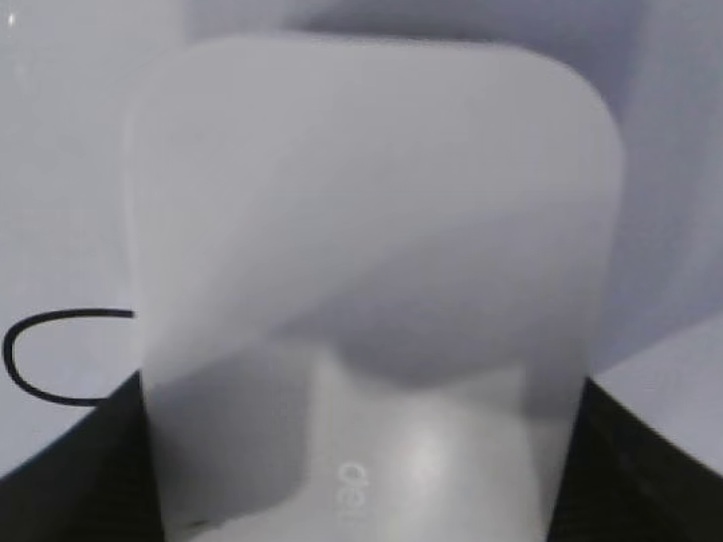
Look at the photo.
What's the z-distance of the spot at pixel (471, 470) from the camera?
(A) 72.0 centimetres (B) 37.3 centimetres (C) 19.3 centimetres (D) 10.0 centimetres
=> (D) 10.0 centimetres
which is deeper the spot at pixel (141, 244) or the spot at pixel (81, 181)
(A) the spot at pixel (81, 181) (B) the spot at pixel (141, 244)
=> (A) the spot at pixel (81, 181)
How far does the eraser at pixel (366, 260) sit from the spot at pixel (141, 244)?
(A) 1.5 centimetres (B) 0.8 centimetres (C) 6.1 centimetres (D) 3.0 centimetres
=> (D) 3.0 centimetres
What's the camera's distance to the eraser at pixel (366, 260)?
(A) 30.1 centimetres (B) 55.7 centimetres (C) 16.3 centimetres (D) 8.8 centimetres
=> (D) 8.8 centimetres
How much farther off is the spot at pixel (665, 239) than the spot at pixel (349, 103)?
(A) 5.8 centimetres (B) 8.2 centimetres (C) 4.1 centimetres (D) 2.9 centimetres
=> (C) 4.1 centimetres
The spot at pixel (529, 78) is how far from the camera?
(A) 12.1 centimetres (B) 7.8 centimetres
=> (B) 7.8 centimetres
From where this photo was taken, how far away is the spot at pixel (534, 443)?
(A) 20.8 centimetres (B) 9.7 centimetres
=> (B) 9.7 centimetres
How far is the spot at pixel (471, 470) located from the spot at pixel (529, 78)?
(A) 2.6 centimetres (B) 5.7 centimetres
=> (B) 5.7 centimetres
